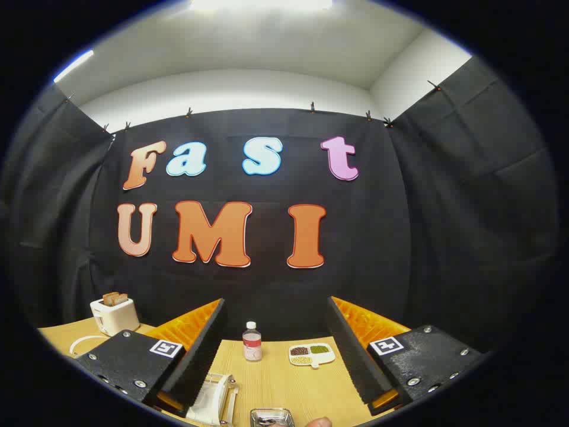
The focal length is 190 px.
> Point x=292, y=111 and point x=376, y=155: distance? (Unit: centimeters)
It's about 55.2 centimeters.
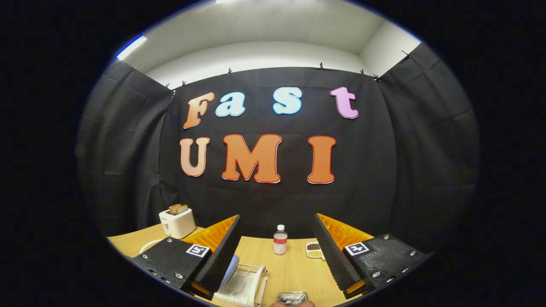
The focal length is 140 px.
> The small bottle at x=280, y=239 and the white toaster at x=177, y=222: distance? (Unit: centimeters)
It's about 49.3 centimeters.
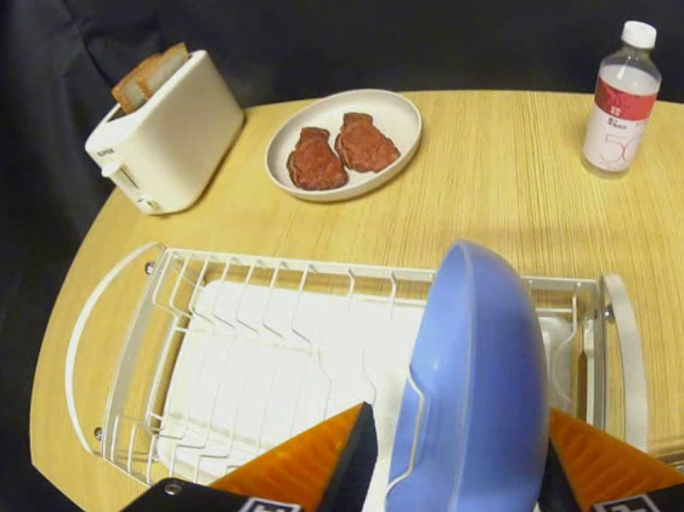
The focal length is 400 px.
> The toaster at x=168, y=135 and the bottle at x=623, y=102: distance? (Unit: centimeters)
It's about 48.4 centimeters.
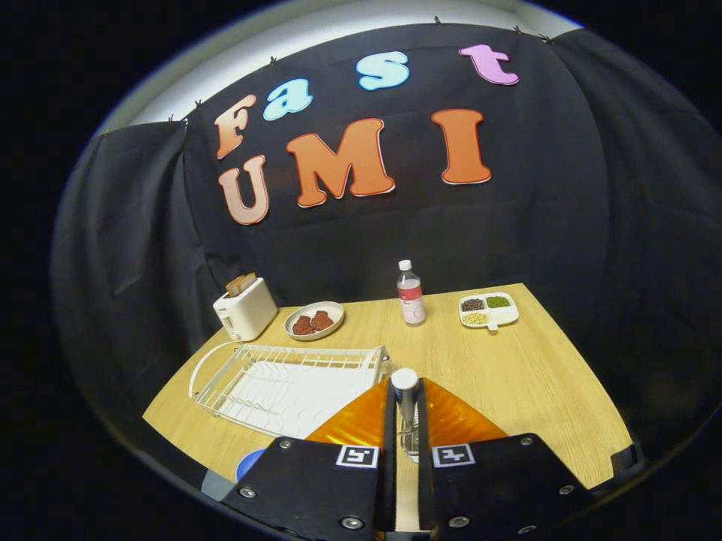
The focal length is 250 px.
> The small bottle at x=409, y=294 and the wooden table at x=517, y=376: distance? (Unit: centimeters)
It's about 32.2 centimeters.
